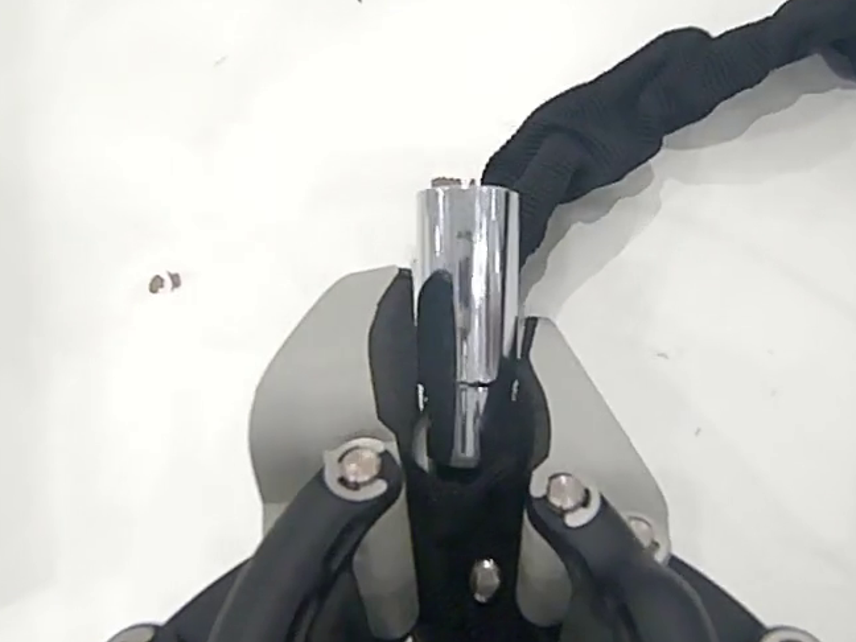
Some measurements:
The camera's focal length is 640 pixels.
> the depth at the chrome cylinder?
Approximately 11.9 centimetres.
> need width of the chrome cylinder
Approximately 1.9 centimetres.
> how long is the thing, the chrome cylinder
Approximately 5.1 centimetres.
